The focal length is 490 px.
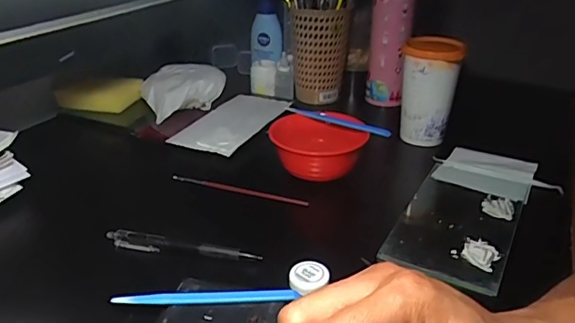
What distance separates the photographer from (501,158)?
1.887ft

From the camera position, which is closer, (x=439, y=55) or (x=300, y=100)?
(x=439, y=55)

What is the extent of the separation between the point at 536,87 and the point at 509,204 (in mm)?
391

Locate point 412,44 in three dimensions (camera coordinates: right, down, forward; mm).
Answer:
(149, -140, 588)

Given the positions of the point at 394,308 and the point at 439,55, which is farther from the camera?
the point at 439,55

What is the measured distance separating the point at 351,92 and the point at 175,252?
449 millimetres

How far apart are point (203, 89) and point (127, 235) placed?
304 mm

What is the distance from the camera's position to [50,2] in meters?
0.598

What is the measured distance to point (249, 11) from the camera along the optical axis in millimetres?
775

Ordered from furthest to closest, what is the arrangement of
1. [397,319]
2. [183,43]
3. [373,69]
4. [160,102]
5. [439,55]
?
[183,43]
[373,69]
[160,102]
[439,55]
[397,319]

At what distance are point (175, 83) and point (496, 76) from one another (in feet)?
1.574

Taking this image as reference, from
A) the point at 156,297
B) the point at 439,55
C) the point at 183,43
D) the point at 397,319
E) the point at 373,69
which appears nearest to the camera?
the point at 397,319

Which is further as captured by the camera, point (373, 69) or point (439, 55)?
point (373, 69)

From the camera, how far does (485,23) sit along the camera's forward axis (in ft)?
2.141

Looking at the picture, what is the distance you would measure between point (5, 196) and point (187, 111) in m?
0.276

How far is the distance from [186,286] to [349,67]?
0.508 meters

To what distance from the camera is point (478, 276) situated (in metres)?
0.406

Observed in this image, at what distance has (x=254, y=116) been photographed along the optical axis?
702 millimetres

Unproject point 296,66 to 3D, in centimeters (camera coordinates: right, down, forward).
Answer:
(1.4, -14.7, 76.1)

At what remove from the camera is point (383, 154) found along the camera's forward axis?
62.4cm

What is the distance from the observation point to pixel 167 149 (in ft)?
2.043

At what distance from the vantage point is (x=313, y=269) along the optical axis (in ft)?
1.338

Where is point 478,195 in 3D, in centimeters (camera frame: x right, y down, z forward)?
(20.5, 3.6, 52.7)
